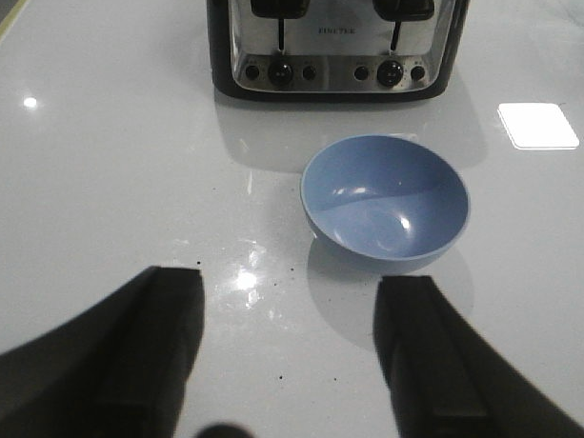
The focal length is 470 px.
Operator: camera to the spot at pixel [368, 194] distance pls
Roughly is fine.
Robot: 432 mm
Operator: For the log: distance between the spot at pixel [412, 425] and the spot at pixel [107, 75]? Roughly is fine.
Robot: 570 mm
Operator: Please tell me the depth of the spot at pixel [412, 425] as seen from the camera. Roughly is fine.
Robot: 85 mm
